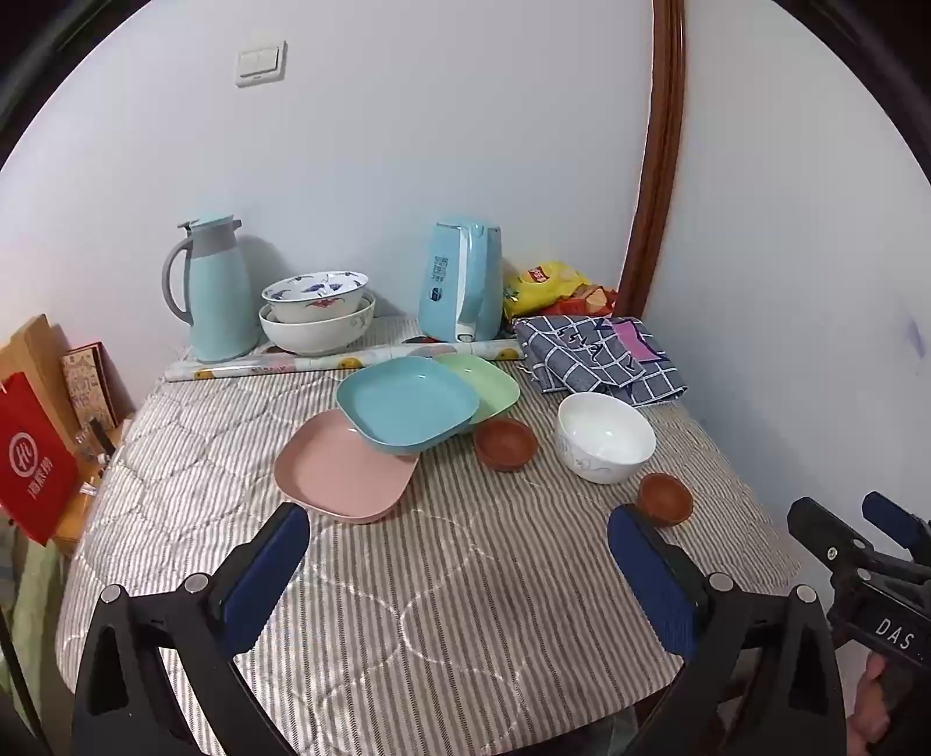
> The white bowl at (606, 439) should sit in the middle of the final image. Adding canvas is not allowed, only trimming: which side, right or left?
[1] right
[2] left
[2]
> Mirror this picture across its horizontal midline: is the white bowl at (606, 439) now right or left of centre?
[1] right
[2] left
[1]
